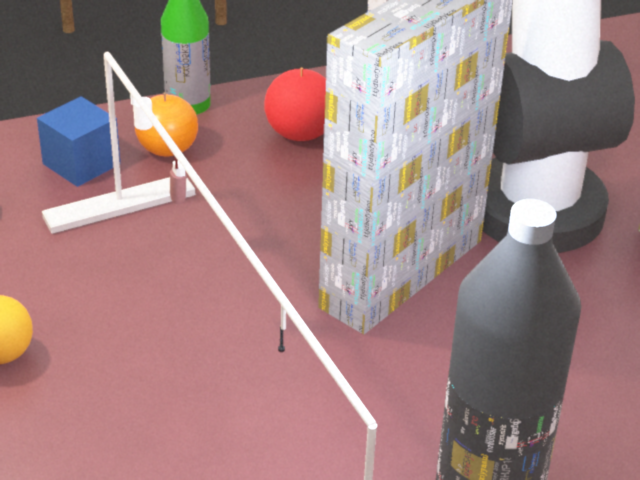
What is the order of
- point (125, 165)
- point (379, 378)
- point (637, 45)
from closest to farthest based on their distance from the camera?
1. point (379, 378)
2. point (125, 165)
3. point (637, 45)

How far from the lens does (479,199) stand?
131.9 cm

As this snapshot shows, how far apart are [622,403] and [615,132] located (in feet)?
0.907

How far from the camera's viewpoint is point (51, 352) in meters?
1.220

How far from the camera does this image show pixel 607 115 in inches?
50.33

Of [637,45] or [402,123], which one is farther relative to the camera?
[637,45]

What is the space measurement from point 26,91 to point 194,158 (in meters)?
1.683

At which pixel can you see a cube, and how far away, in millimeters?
(77, 141), 1390 millimeters

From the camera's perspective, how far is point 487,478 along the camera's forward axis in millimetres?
999

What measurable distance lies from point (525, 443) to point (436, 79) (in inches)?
13.41

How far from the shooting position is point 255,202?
55.44 inches

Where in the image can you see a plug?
(178,184)

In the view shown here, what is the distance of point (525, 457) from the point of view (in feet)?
3.234

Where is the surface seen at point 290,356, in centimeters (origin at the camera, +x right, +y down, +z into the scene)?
(-2.8, 10.9, 122.4)

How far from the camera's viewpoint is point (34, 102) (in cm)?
300.7

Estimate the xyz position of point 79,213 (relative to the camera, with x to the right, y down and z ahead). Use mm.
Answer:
(-250, -28, 1366)

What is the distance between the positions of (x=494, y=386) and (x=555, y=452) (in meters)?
0.229

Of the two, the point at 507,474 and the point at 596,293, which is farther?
the point at 596,293

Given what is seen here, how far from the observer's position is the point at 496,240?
4.465 ft
